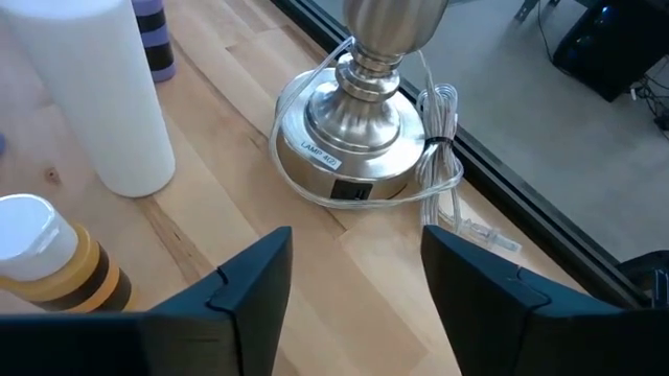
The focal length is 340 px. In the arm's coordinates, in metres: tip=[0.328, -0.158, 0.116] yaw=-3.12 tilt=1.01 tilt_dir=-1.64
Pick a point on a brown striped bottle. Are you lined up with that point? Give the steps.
Brown striped bottle: pixel (61, 273)
Where the gripper would land if lowered straight down: (319, 337)
Gap right in the image ≈ -0.113 m
Gap up in the image ≈ 0.001 m
Image right, in the arm's axes = (cos(yaw), sin(yaw)) = (cos(-3.12), sin(-3.12)) = (-1.000, -0.022)
Image up, in the arm's axes = (-sin(yaw), cos(yaw)) = (0.022, -1.000)
Move = gap right × image right + gap up × image up = -0.113 × (-1.000, -0.022) + 0.001 × (0.022, -1.000) = (0.113, 0.001) m
Goal = tip + move = (0.328, -0.158) + (0.113, 0.001) = (0.441, -0.157) m
Length of the move = √(0.113² + 0.001²) = 0.113 m
Lined up (within 0.02 m)? 0.113 ≥ 0.02, so no
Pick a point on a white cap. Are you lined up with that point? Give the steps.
White cap: pixel (38, 235)
Where the gripper would land if lowered straight down: (319, 337)
Gap right in the image ≈ -0.112 m
Gap up in the image ≈ 0.005 m
Image right, in the arm's axes = (cos(yaw), sin(yaw)) = (cos(-3.12), sin(-3.12)) = (-1.000, -0.022)
Image up, in the arm's axes = (-sin(yaw), cos(yaw)) = (0.022, -1.000)
Move = gap right × image right + gap up × image up = -0.112 × (-1.000, -0.022) + 0.005 × (0.022, -1.000) = (0.112, -0.003) m
Goal = tip + move = (0.328, -0.158) + (0.112, -0.003) = (0.440, -0.161) m
Length of the move = √(0.112² + (-0.003)²) = 0.112 m
Lined up (within 0.02 m)? 0.112 ≥ 0.02, so no
